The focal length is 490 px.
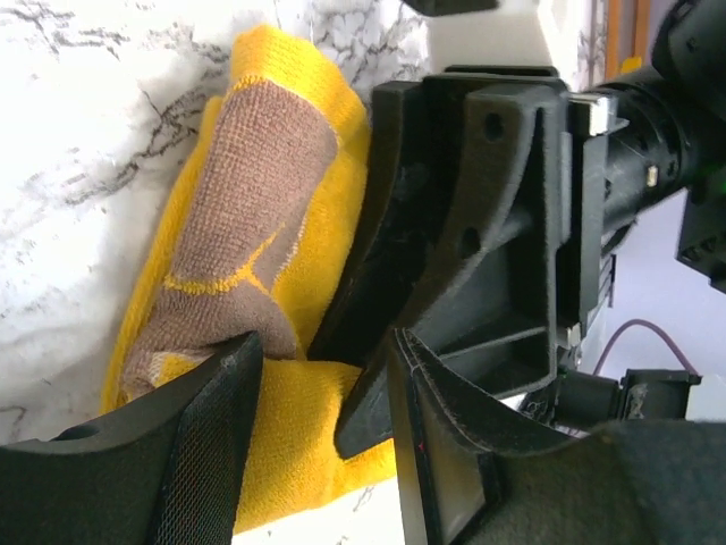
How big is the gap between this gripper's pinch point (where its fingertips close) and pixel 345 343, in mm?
34

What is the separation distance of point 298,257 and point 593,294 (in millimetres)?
101

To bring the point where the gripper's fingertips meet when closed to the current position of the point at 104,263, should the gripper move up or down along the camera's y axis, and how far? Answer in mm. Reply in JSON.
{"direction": "up", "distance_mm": 23}

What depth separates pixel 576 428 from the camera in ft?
1.707

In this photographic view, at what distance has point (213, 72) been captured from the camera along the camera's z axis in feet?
0.482

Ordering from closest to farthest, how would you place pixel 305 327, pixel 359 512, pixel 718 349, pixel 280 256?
pixel 280 256
pixel 305 327
pixel 359 512
pixel 718 349

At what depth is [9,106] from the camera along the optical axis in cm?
10.5

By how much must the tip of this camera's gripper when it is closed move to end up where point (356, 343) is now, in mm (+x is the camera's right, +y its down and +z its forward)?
(10, 6, 36)

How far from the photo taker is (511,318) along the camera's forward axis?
16.7cm

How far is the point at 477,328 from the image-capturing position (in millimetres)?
164

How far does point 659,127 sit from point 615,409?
396 mm

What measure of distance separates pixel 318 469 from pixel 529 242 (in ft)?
0.317

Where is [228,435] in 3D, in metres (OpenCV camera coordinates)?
(-0.028, 0.034, 0.102)

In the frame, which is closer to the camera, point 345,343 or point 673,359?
point 345,343

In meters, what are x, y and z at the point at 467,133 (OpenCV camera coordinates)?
(0.030, -0.040, 0.142)

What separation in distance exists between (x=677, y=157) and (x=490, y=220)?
0.098 meters

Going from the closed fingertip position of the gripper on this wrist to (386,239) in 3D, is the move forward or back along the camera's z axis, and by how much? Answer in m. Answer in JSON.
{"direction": "forward", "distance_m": 0.029}

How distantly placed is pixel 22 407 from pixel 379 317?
0.378ft

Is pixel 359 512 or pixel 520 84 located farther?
pixel 359 512

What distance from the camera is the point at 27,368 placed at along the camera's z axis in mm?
114

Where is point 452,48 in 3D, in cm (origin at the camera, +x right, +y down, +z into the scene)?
(3.1, -7.9, 17.5)

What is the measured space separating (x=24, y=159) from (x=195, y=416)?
7.3 centimetres

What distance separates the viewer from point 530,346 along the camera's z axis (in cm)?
16.9

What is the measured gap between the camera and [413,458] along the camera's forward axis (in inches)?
3.76

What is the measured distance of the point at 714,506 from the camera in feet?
0.102

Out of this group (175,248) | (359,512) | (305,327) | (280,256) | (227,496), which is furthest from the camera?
(359,512)

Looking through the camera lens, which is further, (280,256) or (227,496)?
(280,256)
